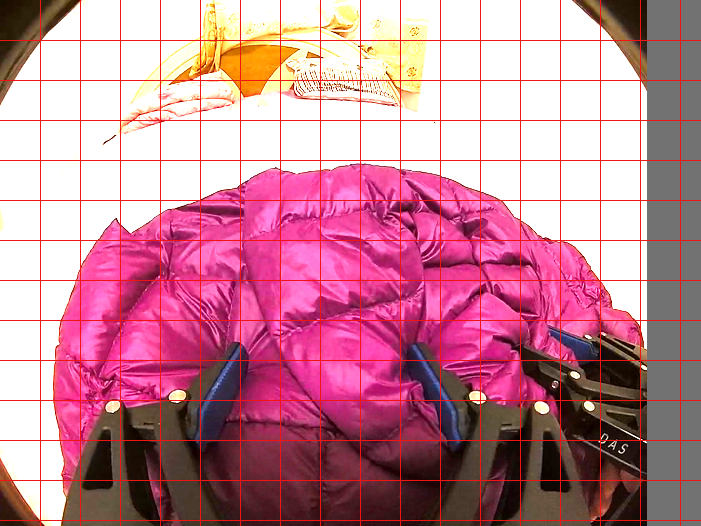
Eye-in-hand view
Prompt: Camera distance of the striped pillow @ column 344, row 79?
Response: 101.8 centimeters

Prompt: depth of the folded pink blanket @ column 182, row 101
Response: 77.7 centimeters

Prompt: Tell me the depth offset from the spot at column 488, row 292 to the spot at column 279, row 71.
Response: 97.5 centimeters

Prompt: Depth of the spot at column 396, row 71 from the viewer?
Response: 115.5 centimeters

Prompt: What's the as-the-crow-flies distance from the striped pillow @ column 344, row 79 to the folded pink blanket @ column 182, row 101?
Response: 83.4 centimeters

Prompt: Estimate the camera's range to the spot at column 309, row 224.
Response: 13.2 centimeters

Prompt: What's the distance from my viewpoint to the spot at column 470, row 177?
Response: 38.0 centimeters

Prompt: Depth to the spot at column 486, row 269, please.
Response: 12.4 centimeters

